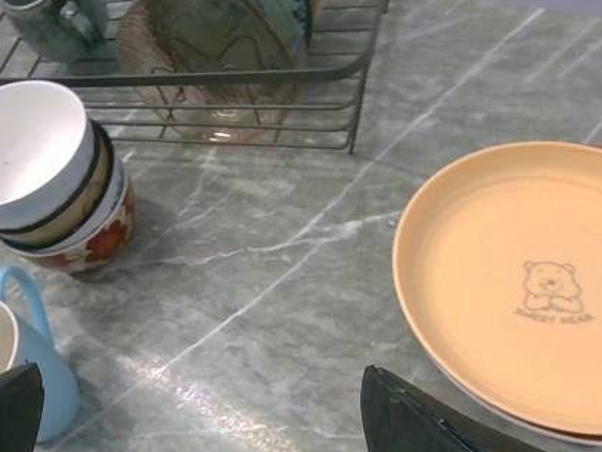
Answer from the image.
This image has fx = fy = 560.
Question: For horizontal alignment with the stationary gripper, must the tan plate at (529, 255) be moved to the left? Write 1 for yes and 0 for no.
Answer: 1

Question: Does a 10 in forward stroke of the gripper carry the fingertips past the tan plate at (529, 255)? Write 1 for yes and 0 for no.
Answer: 1

